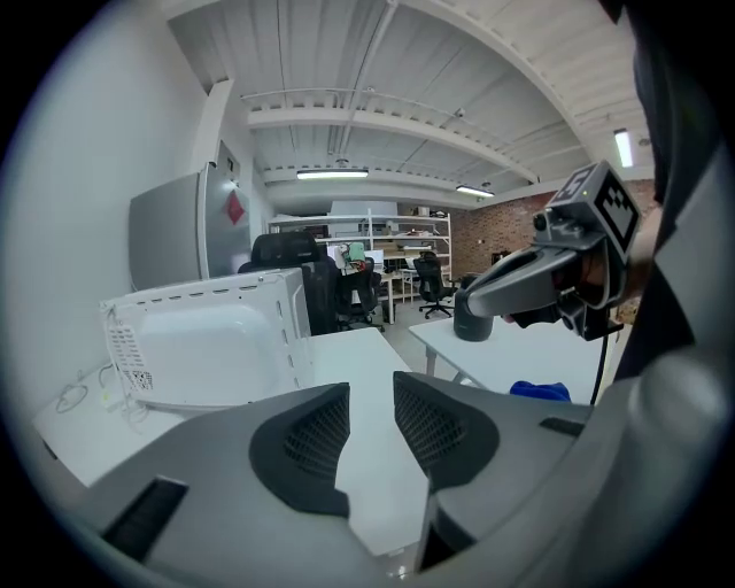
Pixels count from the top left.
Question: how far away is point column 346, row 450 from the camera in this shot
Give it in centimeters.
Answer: 20.5 centimeters

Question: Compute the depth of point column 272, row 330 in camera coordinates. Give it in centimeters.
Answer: 24.2 centimeters

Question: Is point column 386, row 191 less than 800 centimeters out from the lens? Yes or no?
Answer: yes

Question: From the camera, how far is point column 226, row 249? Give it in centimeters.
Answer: 68.8 centimeters

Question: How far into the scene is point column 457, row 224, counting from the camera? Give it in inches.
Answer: 203.5 inches

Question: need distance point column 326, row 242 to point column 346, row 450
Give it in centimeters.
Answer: 310.0 centimeters

